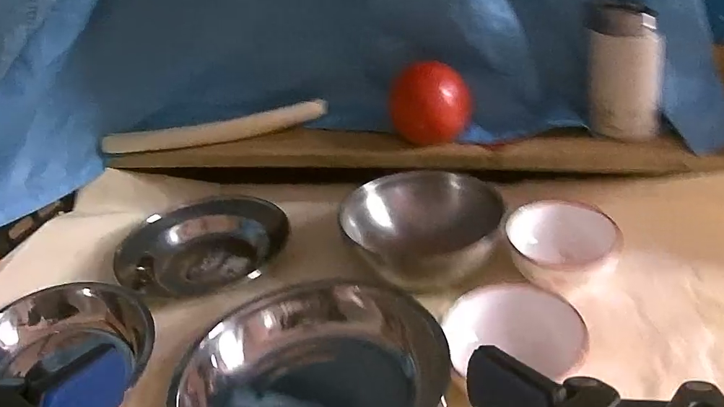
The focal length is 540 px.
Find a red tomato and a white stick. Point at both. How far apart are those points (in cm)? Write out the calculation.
Red tomato: at (431, 102), depth: about 41.4 cm
White stick: at (218, 129), depth: about 51.8 cm
Difference across the image: about 18.5 cm
Depth difference = 51.8 - 41.4 = 10.4 cm
Straight-line distance = sqrt(difference across the image^2 + depth difference^2) = sqrt(18.5^2 + 10.4^2) = 21.2 cm
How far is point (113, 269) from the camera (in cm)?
47.5
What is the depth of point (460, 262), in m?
0.340
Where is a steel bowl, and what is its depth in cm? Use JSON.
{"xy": [424, 236], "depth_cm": 40.2}
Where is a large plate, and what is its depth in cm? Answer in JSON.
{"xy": [52, 340], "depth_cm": 37.6}
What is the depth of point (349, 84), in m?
0.503
